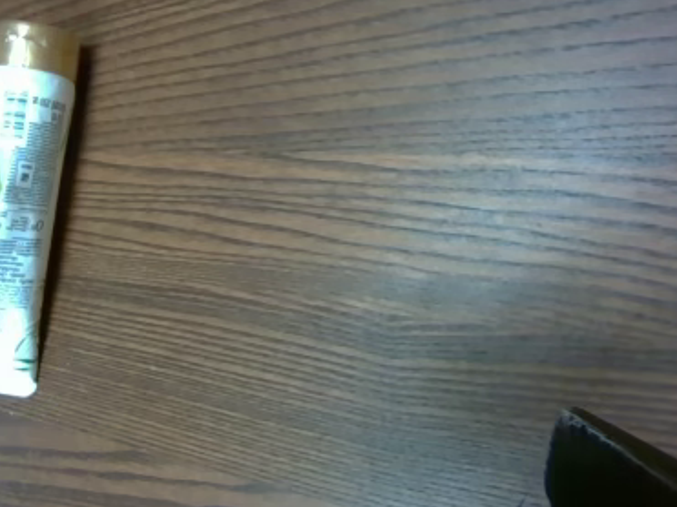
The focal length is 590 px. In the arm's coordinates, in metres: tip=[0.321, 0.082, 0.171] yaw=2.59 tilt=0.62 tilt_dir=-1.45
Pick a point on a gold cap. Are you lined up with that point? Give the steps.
Gold cap: pixel (30, 44)
Spot straight below the gripper: (426, 318)
Gap right in the image ≈ -0.199 m
Gap up in the image ≈ 0.137 m
Image right, in the arm's axes = (cos(yaw), sin(yaw)) = (cos(2.59), sin(2.59)) = (-0.852, 0.524)
Image up, in the arm's axes = (-sin(yaw), cos(yaw)) = (-0.524, -0.852)
Move = gap right × image right + gap up × image up = -0.199 × (-0.852, 0.524) + 0.137 × (-0.524, -0.852) = (0.098, -0.221) m
Goal = tip + move = (0.321, 0.082) + (0.098, -0.221) = (0.419, -0.139) m
Distance to move = √(0.098² + (-0.221)²) = 0.242 m
Lined up (within 0.02 m)? 0.242 ≥ 0.02, so no
